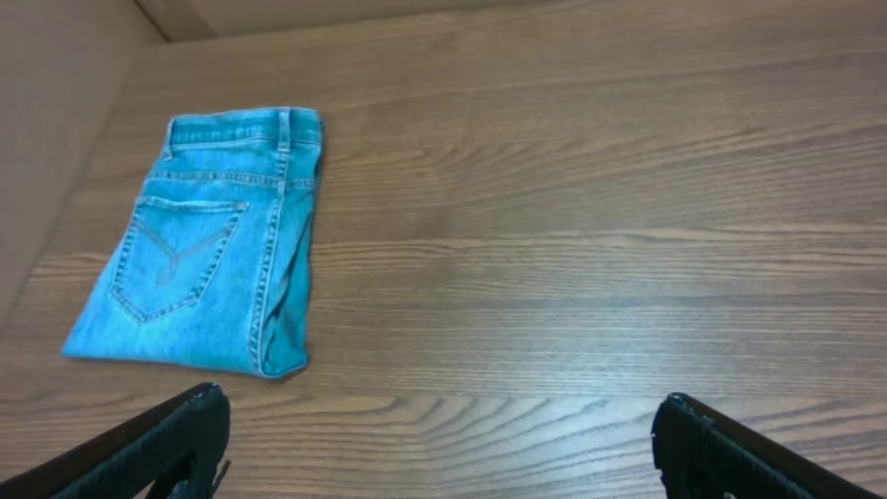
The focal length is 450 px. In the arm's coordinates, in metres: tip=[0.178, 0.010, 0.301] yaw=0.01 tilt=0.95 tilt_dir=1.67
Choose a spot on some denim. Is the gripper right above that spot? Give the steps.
Denim: at (198, 302)
Where the gripper would land: (486, 468)
Offset right in the picture ≈ -0.275 m
Offset up in the picture ≈ 0.144 m
Picture right, in the arm's axes = (cos(yaw), sin(yaw)) = (cos(0.01), sin(0.01)) = (1.000, 0.010)
Picture up, in the arm's axes = (-sin(yaw), cos(yaw)) = (-0.010, 1.000)
Move = offset right × picture right + offset up × picture up = -0.275 × (1.000, 0.010) + 0.144 × (-0.010, 1.000) = (-0.276, 0.141) m
Goal = tip + move = (0.178, 0.010) + (-0.276, 0.141) = (-0.098, 0.151) m
Distance to move = √((-0.276)² + 0.141²) = 0.310 m
Lined up (within 0.02 m)? 0.310 ≥ 0.02, so no
